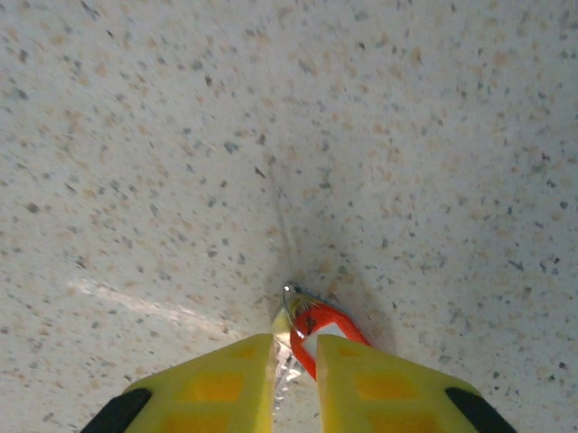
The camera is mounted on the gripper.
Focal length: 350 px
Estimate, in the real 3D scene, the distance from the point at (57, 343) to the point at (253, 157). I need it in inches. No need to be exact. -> 4in
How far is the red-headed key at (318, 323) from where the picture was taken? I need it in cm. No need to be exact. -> 11cm
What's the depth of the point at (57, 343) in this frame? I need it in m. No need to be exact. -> 0.12m
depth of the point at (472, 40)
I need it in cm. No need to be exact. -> 10cm
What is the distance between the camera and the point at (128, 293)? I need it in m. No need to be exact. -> 0.12m
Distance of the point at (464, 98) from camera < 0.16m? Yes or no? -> Yes
